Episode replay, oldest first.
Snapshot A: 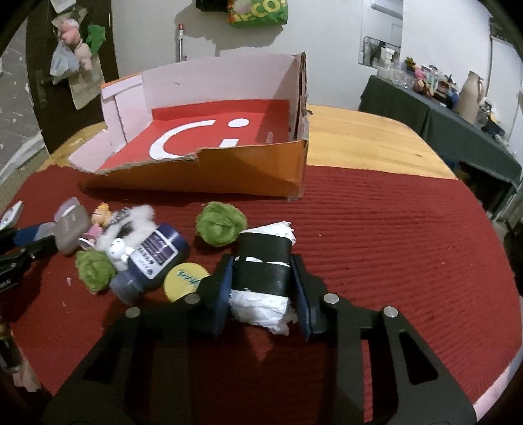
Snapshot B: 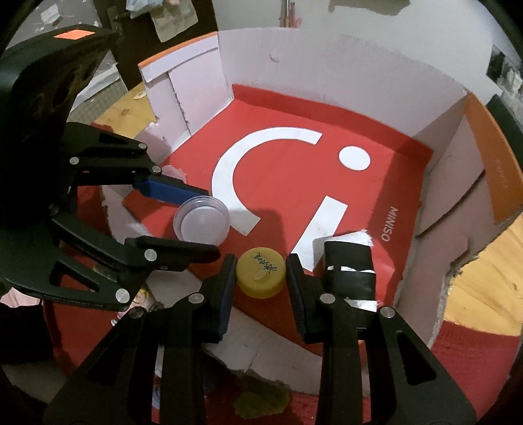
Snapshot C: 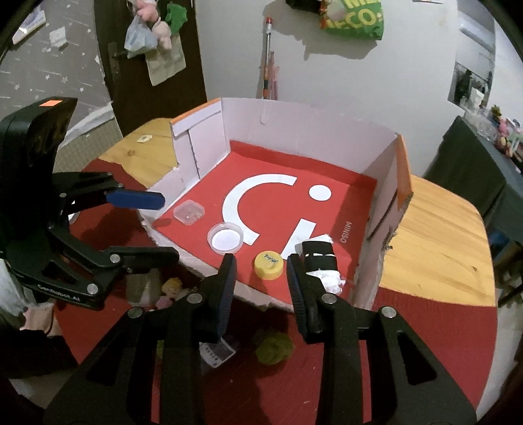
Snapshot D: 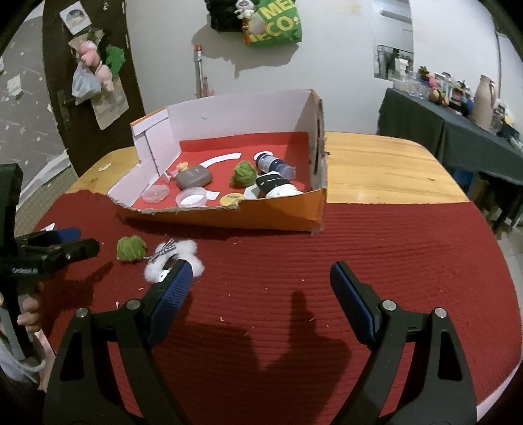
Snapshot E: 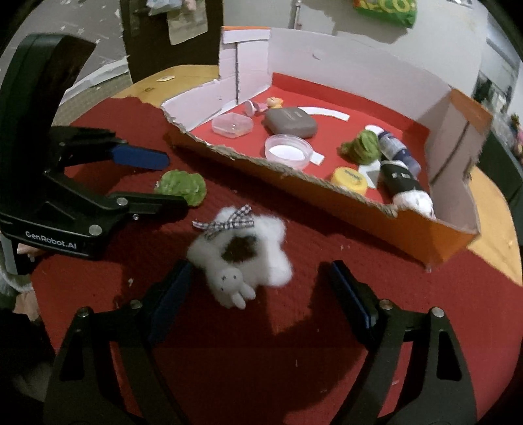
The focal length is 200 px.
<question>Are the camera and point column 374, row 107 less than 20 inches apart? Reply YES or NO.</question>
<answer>YES</answer>
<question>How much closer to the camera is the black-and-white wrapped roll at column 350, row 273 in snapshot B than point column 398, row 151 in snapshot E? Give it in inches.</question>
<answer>2.2 inches</answer>
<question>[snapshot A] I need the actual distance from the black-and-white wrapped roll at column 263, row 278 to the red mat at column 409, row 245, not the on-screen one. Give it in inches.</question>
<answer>4.9 inches</answer>
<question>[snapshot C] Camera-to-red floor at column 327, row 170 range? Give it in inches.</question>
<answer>11.5 inches</answer>
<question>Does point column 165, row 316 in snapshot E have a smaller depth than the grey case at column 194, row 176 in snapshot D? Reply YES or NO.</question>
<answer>YES</answer>
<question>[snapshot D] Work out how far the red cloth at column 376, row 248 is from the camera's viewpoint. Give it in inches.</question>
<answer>6.9 inches</answer>
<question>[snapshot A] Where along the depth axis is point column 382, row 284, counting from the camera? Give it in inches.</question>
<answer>4.4 inches</answer>
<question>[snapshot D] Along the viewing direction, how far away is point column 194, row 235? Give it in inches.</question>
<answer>8.5 inches</answer>
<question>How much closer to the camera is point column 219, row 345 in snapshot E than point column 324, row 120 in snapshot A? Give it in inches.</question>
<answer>9.0 inches</answer>
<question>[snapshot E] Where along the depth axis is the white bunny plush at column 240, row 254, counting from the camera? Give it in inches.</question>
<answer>4.5 inches</answer>
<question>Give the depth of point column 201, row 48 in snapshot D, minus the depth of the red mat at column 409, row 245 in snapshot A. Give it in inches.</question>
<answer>33.8 inches</answer>
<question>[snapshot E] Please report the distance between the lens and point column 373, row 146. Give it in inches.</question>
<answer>6.1 inches</answer>
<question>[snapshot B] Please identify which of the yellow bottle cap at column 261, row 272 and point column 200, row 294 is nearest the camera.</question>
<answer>point column 200, row 294</answer>
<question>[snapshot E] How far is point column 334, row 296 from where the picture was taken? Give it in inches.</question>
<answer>4.3 inches</answer>
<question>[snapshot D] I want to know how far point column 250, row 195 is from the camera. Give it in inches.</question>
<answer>10.0 inches</answer>
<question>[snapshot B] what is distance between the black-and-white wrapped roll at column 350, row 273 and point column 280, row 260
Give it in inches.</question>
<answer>1.7 inches</answer>
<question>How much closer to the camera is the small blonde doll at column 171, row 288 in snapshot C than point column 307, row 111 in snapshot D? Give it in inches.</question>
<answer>4.5 inches</answer>
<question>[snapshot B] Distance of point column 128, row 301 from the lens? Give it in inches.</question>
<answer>2.8 inches</answer>
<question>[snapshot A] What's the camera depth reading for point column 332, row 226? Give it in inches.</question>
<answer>5.9 inches</answer>
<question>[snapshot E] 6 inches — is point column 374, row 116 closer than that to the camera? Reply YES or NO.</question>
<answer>NO</answer>
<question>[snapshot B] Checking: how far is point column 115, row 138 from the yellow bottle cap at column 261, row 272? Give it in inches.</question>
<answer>5.7 inches</answer>
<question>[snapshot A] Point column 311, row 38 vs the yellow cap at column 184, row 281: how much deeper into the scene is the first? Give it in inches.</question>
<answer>29.3 inches</answer>
